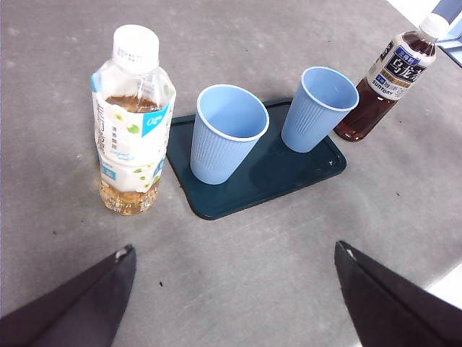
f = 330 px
Sharing only one half of the picture, left or right, which half would mostly show the bottle at pixel (406, 57)?
right
To get farther from the bottle at pixel (406, 57), which way should the gripper slide sideways in the camera's view, left or right?
left
